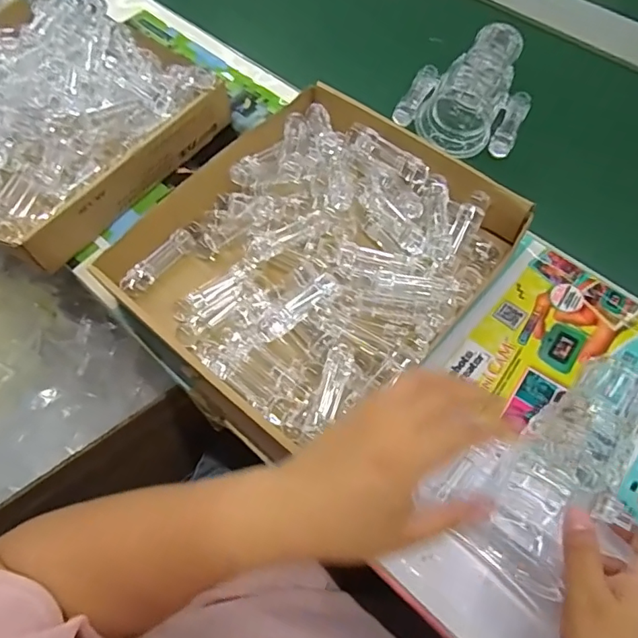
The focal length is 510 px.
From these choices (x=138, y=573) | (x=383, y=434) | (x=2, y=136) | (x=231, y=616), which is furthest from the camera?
(x=2, y=136)

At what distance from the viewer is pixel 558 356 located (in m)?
0.449

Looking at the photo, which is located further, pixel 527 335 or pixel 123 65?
pixel 123 65

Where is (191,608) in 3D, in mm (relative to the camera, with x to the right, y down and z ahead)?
(-108, 246, 432)

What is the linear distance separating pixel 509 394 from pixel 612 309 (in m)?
0.130

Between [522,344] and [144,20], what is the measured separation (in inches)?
25.47

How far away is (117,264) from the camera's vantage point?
47.1 cm

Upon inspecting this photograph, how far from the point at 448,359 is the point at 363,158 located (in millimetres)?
227

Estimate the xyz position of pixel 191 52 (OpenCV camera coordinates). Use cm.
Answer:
(-16.5, -34.5, 65.8)

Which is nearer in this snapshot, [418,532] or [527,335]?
[418,532]

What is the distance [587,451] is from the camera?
0.353m

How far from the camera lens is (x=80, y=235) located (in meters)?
0.504

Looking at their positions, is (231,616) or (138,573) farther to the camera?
(231,616)

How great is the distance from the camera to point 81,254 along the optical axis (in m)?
0.517

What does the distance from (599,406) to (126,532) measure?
1.119 ft

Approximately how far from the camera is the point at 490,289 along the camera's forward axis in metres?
0.481

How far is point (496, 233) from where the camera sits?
0.477 m

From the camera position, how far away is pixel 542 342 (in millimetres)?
454

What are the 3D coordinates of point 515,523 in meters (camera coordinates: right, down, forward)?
(0.138, 0.144, 0.358)

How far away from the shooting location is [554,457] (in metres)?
0.346

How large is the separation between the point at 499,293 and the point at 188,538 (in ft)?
1.116

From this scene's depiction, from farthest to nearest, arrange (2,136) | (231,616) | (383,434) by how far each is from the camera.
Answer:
(2,136) → (231,616) → (383,434)

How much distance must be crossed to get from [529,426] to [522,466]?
50mm
